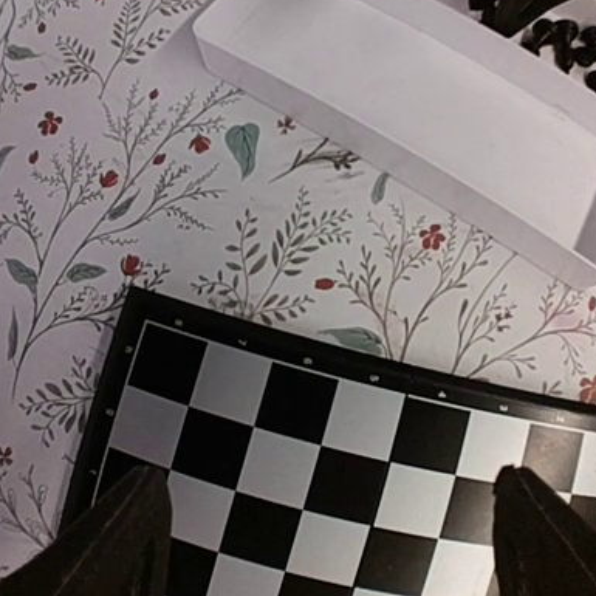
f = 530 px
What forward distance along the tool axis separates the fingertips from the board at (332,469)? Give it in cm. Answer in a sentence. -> Moving straight along its axis, the tool tip reaches the level of the board at (332,469) after 9.1cm.
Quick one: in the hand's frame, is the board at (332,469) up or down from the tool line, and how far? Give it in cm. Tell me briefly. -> You'd move 10.6cm down.
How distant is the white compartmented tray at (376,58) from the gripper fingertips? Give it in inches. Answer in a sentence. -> The white compartmented tray at (376,58) lies roughly 10.5in from the fingertips.
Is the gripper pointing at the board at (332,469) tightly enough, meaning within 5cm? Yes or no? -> No
